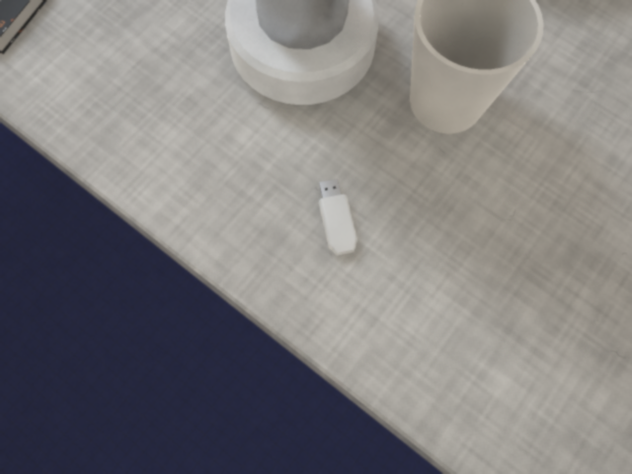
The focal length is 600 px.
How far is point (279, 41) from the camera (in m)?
0.38
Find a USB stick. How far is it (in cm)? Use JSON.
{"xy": [337, 218], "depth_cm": 37.1}
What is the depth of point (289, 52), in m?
0.38
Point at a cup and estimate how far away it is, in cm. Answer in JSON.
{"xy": [469, 44], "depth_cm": 38.9}
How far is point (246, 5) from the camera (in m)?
0.39
